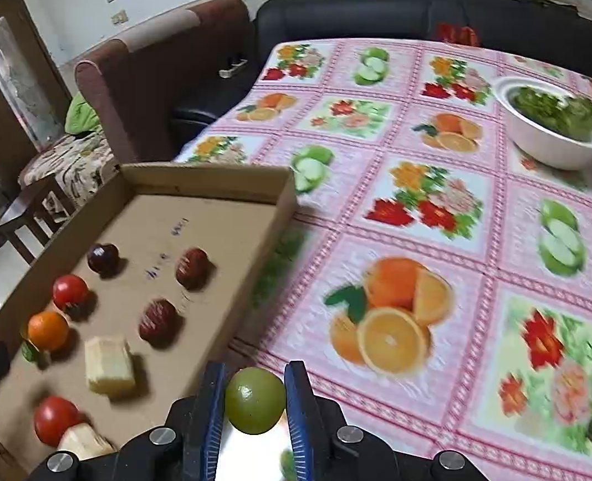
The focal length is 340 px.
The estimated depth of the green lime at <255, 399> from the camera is 10 centimetres.
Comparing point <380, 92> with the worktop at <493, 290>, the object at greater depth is point <380, 92>.
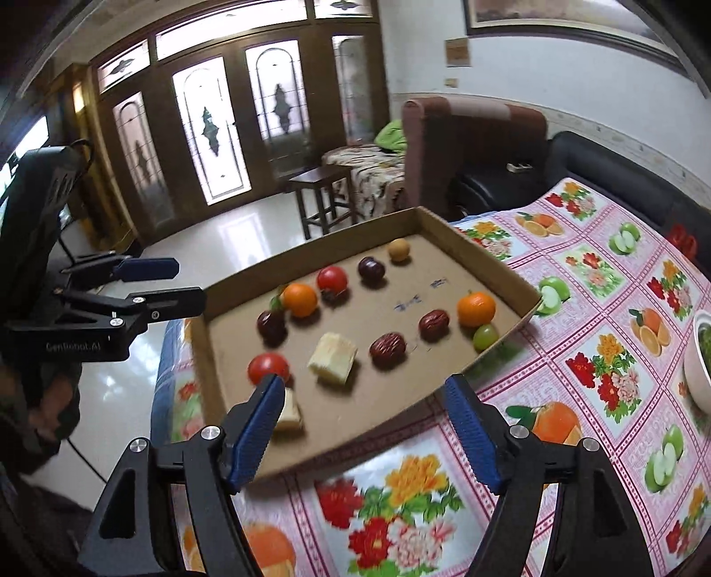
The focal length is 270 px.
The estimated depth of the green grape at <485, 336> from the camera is 21 centimetres.
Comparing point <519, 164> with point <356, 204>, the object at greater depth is point <356, 204>.
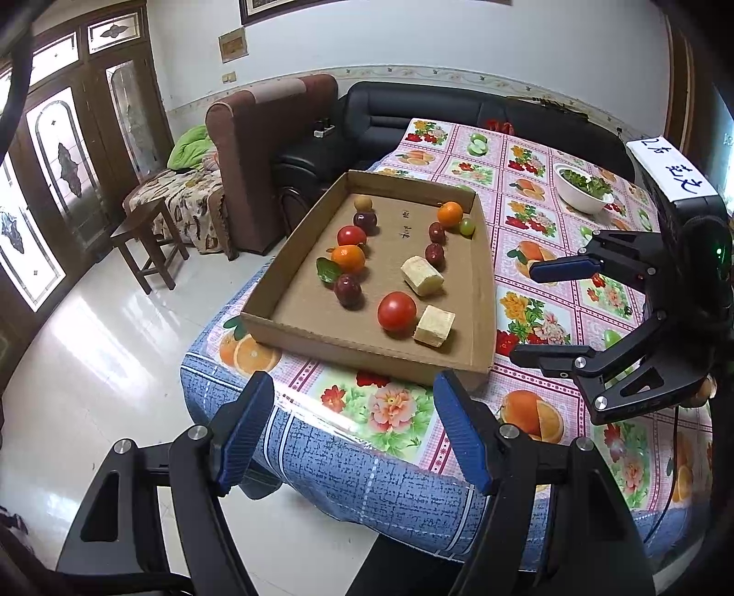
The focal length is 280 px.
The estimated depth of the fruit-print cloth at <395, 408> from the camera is 19 centimetres.
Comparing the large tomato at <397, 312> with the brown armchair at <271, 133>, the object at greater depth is the brown armchair.
